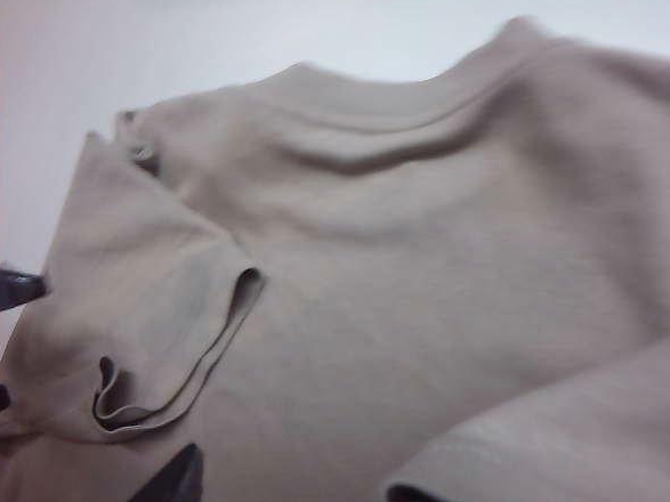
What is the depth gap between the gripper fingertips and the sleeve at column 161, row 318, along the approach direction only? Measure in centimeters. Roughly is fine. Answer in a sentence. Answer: For the fingertips to be even with the sleeve at column 161, row 318, the arm must advance 17 centimeters.
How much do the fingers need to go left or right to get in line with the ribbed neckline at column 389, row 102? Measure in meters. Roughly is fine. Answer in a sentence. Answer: The TCP must translate sideways to align with the ribbed neckline at column 389, row 102, by 0.02 meters to the right.
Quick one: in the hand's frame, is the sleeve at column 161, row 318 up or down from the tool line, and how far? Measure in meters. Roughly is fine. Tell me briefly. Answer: Move 0.10 meters down.
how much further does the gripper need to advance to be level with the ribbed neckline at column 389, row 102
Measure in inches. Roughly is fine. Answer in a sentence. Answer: In the pointing direction, the distance still to close between the jaws and the ribbed neckline at column 389, row 102 is 8 inches.
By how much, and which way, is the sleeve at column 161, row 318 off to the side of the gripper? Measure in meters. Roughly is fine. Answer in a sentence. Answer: The side offset from the fingertips to the sleeve at column 161, row 318 works out to 0.11 meters to the left.
